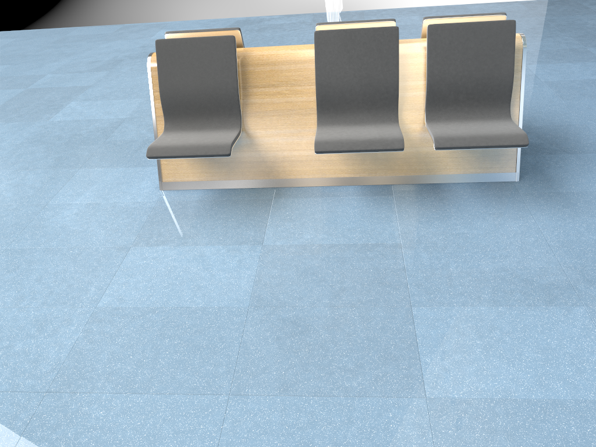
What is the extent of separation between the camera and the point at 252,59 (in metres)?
3.16

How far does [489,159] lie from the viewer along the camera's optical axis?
124 inches

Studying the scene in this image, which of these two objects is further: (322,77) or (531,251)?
(322,77)

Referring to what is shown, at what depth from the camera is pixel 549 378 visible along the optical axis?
1.93 metres

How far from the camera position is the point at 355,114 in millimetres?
3135

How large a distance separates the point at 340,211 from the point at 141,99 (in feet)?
9.38

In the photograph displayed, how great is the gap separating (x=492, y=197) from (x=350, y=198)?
2.72 ft

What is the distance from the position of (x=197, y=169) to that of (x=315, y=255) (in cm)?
112

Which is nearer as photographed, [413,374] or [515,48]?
[413,374]

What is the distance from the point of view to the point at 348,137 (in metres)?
2.91

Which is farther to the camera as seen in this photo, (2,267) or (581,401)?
(2,267)

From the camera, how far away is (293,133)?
3.23 meters

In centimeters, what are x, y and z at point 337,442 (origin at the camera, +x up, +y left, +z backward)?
(-75, -14, -178)

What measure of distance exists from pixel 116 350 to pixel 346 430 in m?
1.04

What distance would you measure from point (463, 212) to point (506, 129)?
51 centimetres

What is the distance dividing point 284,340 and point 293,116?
1545mm

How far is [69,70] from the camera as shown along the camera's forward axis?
19.8 ft

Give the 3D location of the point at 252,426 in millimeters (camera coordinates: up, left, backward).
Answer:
(-729, 162, -1849)

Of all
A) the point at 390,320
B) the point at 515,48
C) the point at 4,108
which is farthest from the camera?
the point at 4,108

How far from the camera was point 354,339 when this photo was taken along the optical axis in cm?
217

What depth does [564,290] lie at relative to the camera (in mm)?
2332

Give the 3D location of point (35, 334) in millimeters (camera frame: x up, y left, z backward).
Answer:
(-503, 1182, -2327)

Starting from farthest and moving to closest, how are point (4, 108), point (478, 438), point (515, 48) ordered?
point (4, 108), point (515, 48), point (478, 438)
